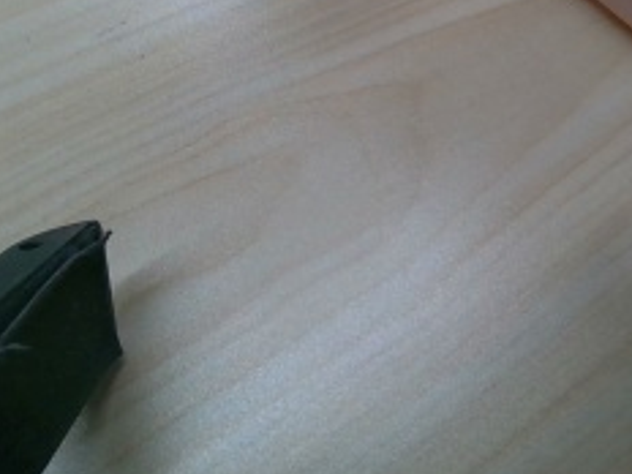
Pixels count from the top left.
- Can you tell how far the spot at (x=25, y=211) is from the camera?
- 4.4 inches
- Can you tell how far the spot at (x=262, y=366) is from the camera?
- 3.9 inches
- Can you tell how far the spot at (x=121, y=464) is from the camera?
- 3.7 inches
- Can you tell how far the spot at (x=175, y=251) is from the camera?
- 4.2 inches
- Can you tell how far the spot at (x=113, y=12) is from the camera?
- 5.1 inches
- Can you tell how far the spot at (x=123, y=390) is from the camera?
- 3.8 inches
